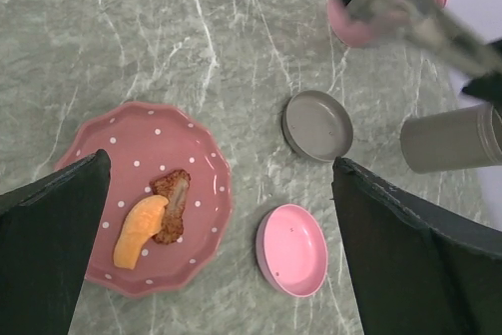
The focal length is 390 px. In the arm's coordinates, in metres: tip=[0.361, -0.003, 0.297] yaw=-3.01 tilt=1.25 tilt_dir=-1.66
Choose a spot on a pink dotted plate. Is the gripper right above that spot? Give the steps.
Pink dotted plate: at (149, 140)
Spot straight below the gripper: (66, 207)
Gap right in the image ≈ 0.074 m
Gap up in the image ≈ 0.076 m
Image right, in the arm's axes = (cos(yaw), sin(yaw)) = (cos(-3.01), sin(-3.01)) = (-0.991, -0.131)
Image up, in the arm's axes = (-sin(yaw), cos(yaw)) = (0.131, -0.991)
Move = gap right × image right + gap up × image up = 0.074 × (-0.991, -0.131) + 0.076 × (0.131, -0.991) = (-0.063, -0.085) m
New position = tip + move = (0.361, -0.003) + (-0.063, -0.085) = (0.298, -0.088) m
Distance to move = √((-0.063)² + (-0.085)²) = 0.106 m
Lined up (within 0.02 m)? 0.106 ≥ 0.02, so no
